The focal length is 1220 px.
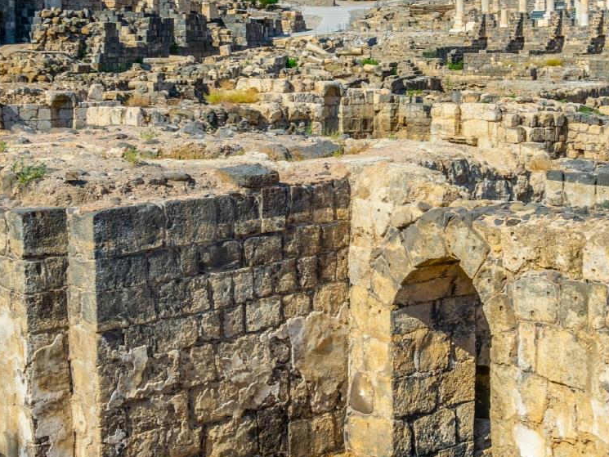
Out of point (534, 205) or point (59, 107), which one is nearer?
point (534, 205)

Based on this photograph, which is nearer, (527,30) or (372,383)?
(372,383)

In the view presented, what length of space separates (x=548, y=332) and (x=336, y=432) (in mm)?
2382

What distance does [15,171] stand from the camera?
903cm

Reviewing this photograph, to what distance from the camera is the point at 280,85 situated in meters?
23.4

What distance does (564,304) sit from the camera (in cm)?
798

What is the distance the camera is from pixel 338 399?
9.81 m

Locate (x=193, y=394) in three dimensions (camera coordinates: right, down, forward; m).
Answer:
(-0.79, 1.18, 8.87)

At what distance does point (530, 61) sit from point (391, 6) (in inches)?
1056

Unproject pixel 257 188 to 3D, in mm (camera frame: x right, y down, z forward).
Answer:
(-335, -295, 9026)

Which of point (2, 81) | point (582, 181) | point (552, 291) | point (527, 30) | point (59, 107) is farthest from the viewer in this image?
point (527, 30)

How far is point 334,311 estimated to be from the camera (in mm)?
9664

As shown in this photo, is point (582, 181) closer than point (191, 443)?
No

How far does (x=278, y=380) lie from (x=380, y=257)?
1.21 meters

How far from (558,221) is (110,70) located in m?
25.6

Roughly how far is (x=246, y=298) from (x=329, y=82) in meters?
13.4

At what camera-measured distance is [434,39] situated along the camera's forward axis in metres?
44.4

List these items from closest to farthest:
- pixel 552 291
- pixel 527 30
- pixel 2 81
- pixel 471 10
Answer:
pixel 552 291 → pixel 2 81 → pixel 527 30 → pixel 471 10

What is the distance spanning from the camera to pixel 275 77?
26629 millimetres

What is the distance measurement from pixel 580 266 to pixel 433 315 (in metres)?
1.84

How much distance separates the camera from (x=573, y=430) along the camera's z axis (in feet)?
26.6

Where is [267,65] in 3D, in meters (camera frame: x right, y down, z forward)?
(-0.93, -4.19, 31.60)

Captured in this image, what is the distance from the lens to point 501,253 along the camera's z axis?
27.5 feet
